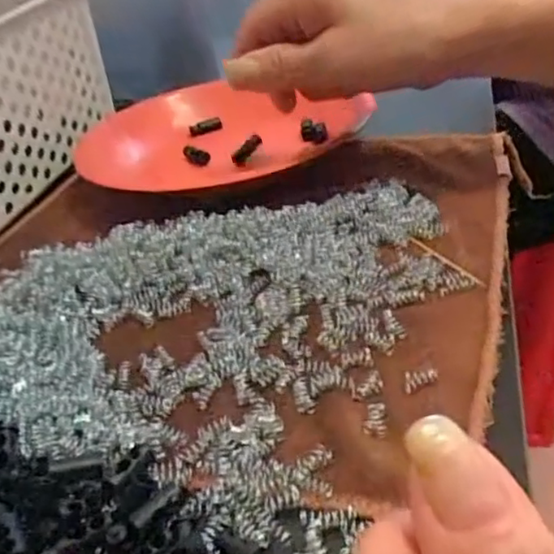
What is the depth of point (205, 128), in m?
0.482
